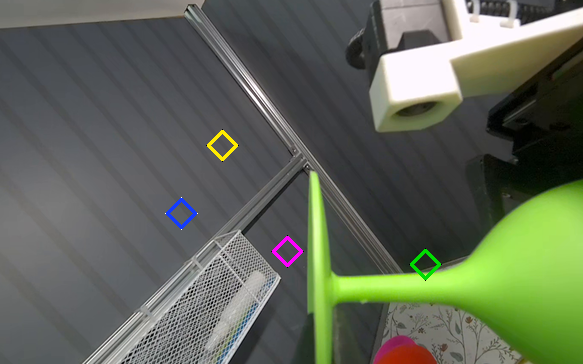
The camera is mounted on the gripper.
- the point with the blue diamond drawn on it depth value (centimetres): 58.1
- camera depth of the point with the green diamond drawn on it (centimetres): 84.8
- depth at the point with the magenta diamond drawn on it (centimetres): 70.4
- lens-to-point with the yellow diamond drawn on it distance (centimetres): 70.8
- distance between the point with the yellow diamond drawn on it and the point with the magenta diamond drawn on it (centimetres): 28.3
